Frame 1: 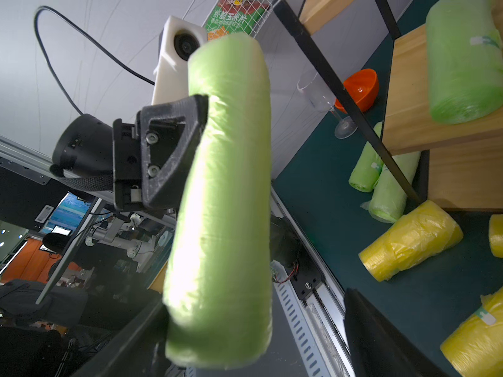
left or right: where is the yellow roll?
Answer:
right
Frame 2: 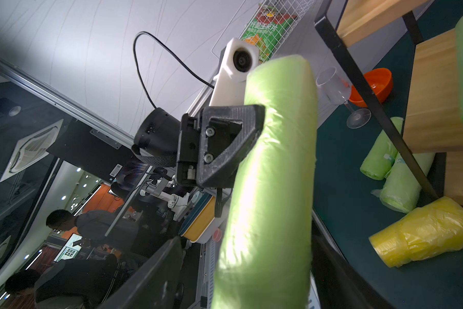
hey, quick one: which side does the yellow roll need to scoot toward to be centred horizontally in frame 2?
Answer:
left
